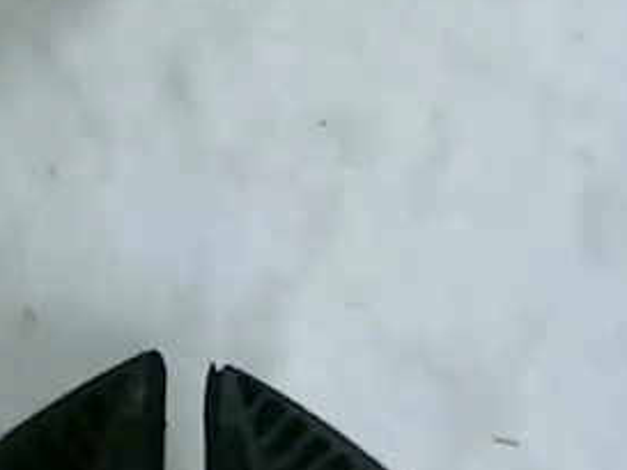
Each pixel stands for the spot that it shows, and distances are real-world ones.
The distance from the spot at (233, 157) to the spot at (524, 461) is 5.4 centimetres.
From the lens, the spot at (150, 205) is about 13.4 centimetres away.
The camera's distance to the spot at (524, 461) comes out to 13.4 centimetres.
